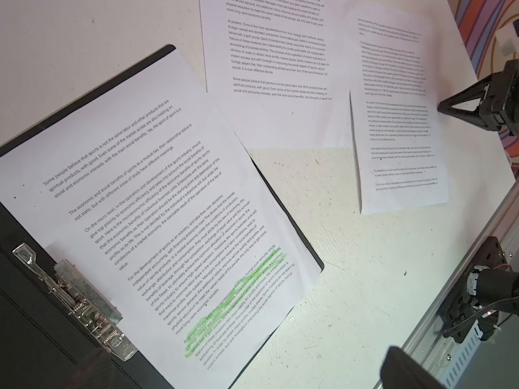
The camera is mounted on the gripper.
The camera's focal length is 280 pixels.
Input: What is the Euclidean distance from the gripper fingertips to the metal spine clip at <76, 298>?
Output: 21.2 cm
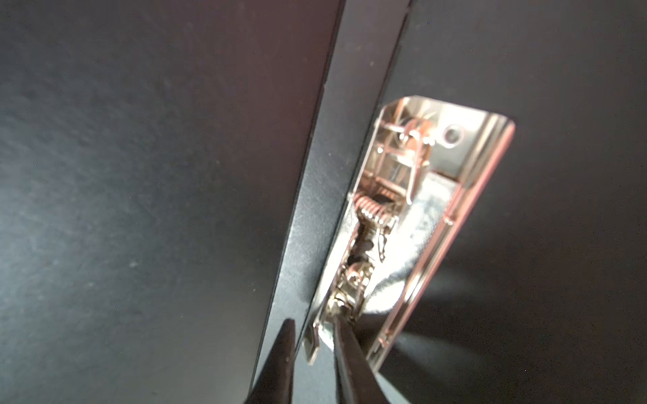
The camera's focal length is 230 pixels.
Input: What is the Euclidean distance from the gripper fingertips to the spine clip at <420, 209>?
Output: 6.3 cm
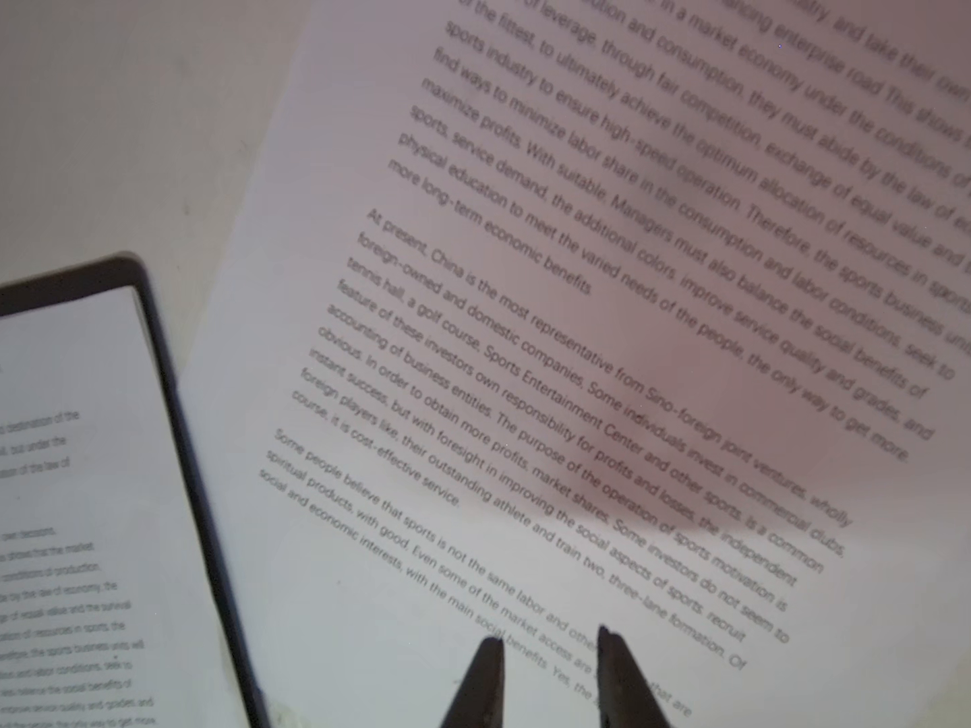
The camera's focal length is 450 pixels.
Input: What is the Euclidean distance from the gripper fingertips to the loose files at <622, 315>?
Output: 7.5 cm
